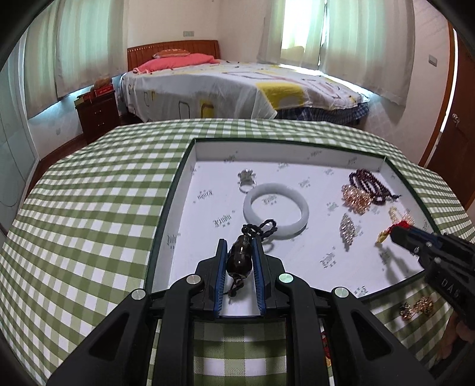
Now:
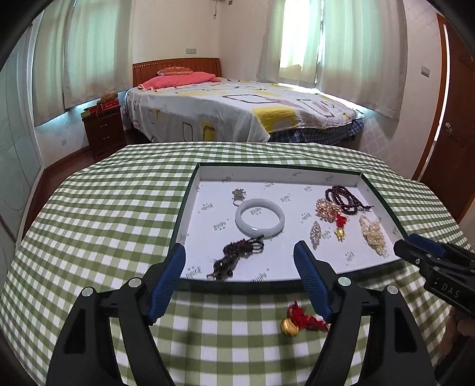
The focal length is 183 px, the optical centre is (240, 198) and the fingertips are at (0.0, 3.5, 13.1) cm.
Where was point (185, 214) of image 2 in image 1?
[175, 205]
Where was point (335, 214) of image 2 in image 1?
[364, 205]
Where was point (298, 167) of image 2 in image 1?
[316, 145]
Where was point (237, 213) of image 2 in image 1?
[247, 202]
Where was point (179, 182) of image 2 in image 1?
[170, 163]
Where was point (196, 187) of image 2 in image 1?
[191, 169]
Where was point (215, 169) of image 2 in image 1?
[215, 146]
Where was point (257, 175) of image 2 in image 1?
[267, 153]
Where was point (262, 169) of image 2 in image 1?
[273, 146]
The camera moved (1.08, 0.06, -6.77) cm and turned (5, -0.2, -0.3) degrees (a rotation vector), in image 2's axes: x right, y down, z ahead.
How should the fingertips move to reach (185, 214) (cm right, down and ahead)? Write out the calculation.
Same point in image 1: (175, 205)
Lens distortion: small
Corrected for the turn = (175, 205) rotated by (-5, 0.2, 0.3) degrees = (175, 221)
Shift in x = 175 - 185 = -10 px
Pixels from centre = 175 - 240 = -65 px
Depth = (focal length * move right - pixels from centre * move ahead) / shift = (183 * 1.08 - (-65) * (-6.77)) / (-10) = (197.64 - 440.05) / (-10) = -242.41 / (-10) = 24.2 cm
Right of the camera ~ -7.5 cm
Down from the camera ~ 2.1 cm
Offset = (right, down, depth) - fingertips = (-7.5, 2.1, 24.2) - (0.0, 3.5, 13.1) = (-7.5, -1.4, 11.1) cm
Between the fingers? no
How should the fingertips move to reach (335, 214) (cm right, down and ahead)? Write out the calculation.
Same point in image 1: (364, 205)
Lens distortion: too large to triangulate
Depth ~ 26.0 cm
Right of the camera ~ 15.0 cm
Down from the camera ~ 2.5 cm
Offset = (right, down, depth) - fingertips = (15.0, 2.5, 26.0) - (0.0, 3.5, 13.1) = (15.0, -1.0, 12.9) cm
Between the fingers? no
